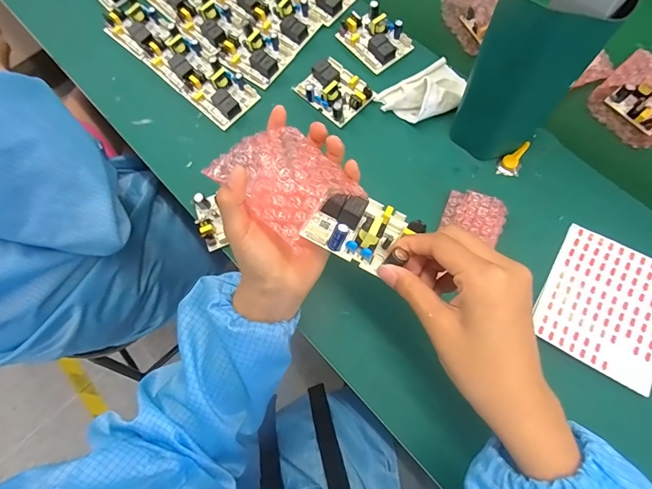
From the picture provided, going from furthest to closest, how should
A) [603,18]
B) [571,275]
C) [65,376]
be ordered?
[65,376]
[571,275]
[603,18]

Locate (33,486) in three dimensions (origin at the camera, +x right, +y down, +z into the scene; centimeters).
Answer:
(-20.5, 16.9, 26.8)

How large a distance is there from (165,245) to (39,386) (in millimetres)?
815

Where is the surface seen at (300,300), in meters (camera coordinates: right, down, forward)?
(-0.021, 0.048, 0.326)

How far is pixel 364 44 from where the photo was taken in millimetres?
472

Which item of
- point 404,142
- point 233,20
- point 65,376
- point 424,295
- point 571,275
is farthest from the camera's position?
point 65,376

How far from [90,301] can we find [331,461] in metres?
0.38

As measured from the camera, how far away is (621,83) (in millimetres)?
422

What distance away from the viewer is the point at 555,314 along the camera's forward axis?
36.1cm

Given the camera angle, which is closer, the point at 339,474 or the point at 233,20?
the point at 339,474

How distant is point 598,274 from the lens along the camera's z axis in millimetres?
375

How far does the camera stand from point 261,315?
316 millimetres

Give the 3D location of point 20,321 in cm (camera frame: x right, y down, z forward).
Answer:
(-36.0, 9.1, 45.1)

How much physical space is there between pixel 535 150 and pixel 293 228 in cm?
31.0

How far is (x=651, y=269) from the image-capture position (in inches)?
14.57

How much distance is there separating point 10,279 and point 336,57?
0.45m

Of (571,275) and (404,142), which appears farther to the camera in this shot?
(404,142)

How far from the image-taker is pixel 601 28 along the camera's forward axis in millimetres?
279

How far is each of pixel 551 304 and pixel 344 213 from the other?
23.2cm

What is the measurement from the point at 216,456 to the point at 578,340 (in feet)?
1.16

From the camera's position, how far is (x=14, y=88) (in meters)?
0.37

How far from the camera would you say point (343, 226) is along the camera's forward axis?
26.0cm

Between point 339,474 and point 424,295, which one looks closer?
point 424,295
